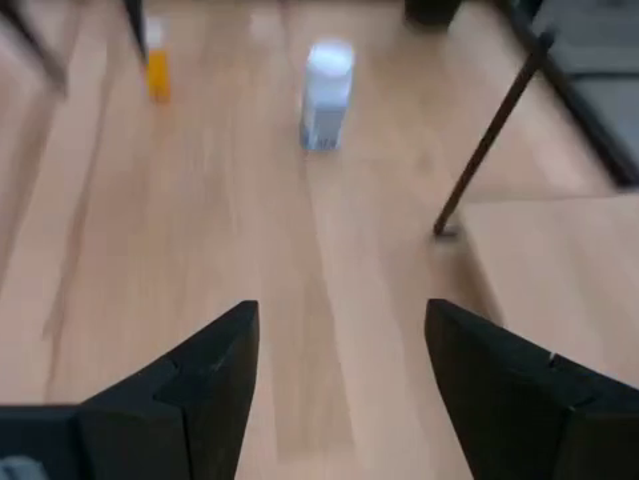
Q: Between the spot at (593, 54) and the spot at (365, 230), what's closest to the camera?
A: the spot at (365, 230)
Q: Camera distance of the spot at (333, 196)?
A: 382 mm
Q: Which sits in front relative to the camera, the spot at (236, 347) or the spot at (43, 344)?
A: the spot at (236, 347)
Q: How far does the camera sit from the spot at (483, 308)?
A: 335 mm
Q: What is the Euclidean distance between the spot at (579, 136) and the spot at (333, 196)?
A: 289 mm
